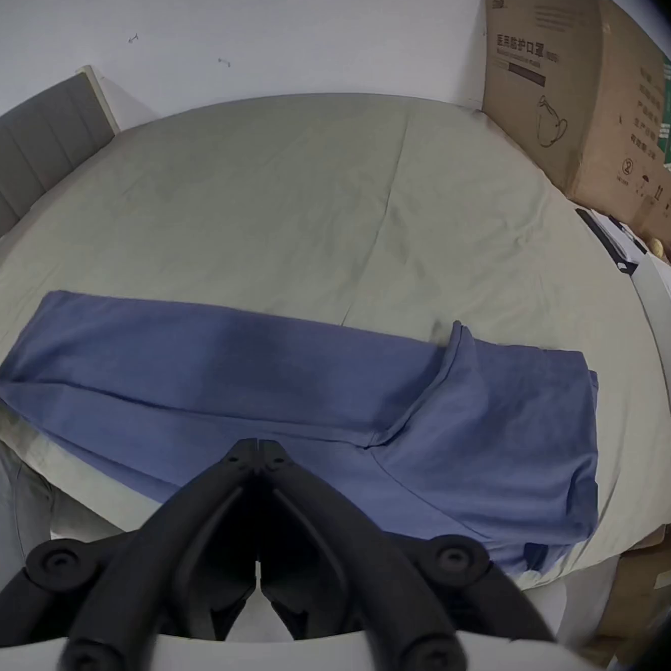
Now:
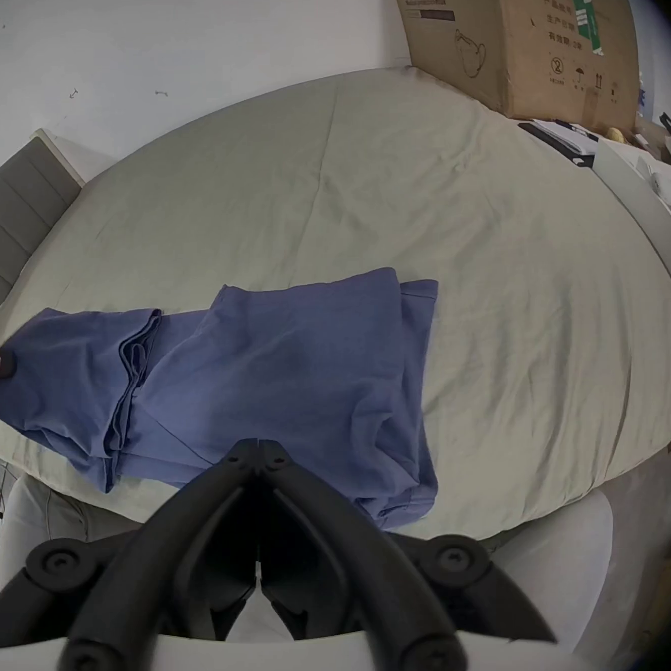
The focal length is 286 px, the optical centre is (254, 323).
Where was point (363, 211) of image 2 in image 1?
[429, 258]
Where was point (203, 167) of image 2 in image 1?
[258, 151]
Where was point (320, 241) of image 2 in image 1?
[381, 277]
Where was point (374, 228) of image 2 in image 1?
[437, 281]
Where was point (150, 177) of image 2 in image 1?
[194, 145]
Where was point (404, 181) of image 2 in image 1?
[470, 238]
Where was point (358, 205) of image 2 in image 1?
[424, 250]
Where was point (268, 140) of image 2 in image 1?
[333, 145]
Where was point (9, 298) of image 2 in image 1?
[13, 233]
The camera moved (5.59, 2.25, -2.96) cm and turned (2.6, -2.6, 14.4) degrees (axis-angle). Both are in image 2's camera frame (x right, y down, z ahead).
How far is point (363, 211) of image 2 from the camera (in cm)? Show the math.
Match in image 1: (429, 258)
Lens distortion: too large to triangulate
Depth by eye ~ 29.7 cm
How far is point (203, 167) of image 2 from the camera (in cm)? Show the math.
Match in image 1: (258, 151)
Lens distortion: too large to triangulate
Depth by eye ~ 54.0 cm
